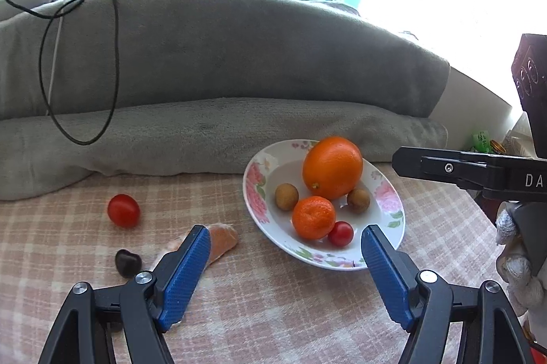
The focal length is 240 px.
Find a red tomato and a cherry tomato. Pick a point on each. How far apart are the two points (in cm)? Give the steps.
Red tomato: pixel (123, 210), depth ≈ 17.9 cm
Cherry tomato: pixel (342, 233), depth ≈ 21.9 cm
Difference in the image plane ≈ 20.0 cm
Depth difference = 21.9 − 17.9 = 4.0 cm
Total distance = √(difference in the image plane² + depth difference²) = √(20.0² + 4.0²) = 20.4 cm
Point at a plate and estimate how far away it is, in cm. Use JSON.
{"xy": [274, 166], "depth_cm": 27.3}
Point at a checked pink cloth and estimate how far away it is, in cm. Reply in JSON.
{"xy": [278, 331], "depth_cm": 15.7}
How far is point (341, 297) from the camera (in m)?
0.191
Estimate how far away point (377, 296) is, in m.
0.196
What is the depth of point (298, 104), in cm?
29.3
